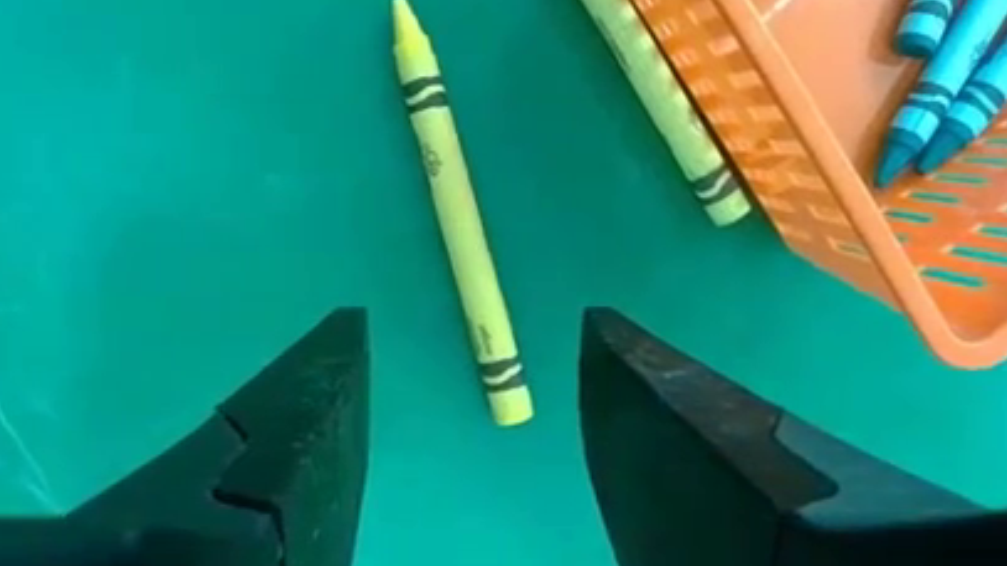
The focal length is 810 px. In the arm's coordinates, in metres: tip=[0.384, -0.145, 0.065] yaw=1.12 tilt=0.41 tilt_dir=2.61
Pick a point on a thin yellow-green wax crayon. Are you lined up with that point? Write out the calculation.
Thin yellow-green wax crayon: pixel (456, 243)
Spot straight below the gripper: (450, 317)
Offset right in the image ~ 0.001 m
Offset up in the image ~ 0.016 m
Image right, in the arm's axes = (cos(yaw), sin(yaw)) = (cos(1.12), sin(1.12)) = (0.436, 0.900)
Image up, in the arm's axes = (-sin(yaw), cos(yaw)) = (-0.900, 0.436)
Move = offset right * image right + offset up * image up = 0.001 * (0.436, 0.900) + 0.016 * (-0.900, 0.436) = (-0.014, 0.008) m
New position = tip + move = (0.384, -0.145) + (-0.014, 0.008) = (0.370, -0.137) m
Length of the move = sqrt((-0.014)**2 + 0.008**2) = 0.016 m
Lined up (within 0.02 m)? 0.016 < 0.02, so yes
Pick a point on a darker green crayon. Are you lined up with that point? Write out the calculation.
Darker green crayon: pixel (639, 60)
Spot straight below the gripper: (450, 317)
Offset right in the image ~ 0.040 m
Offset up in the image ~ 0.055 m
Image right, in the arm's axes = (cos(yaw), sin(yaw)) = (cos(1.12), sin(1.12)) = (0.436, 0.900)
Image up, in the arm's axes = (-sin(yaw), cos(yaw)) = (-0.900, 0.436)
Move = offset right * image right + offset up * image up = 0.040 * (0.436, 0.900) + 0.055 * (-0.900, 0.436) = (-0.032, 0.060) m
New position = tip + move = (0.384, -0.145) + (-0.032, 0.060) = (0.352, -0.085) m
Length of the move = sqrt((-0.032)**2 + 0.060**2) = 0.068 m
Lined up (within 0.02 m)? 0.068 >= 0.02, so no
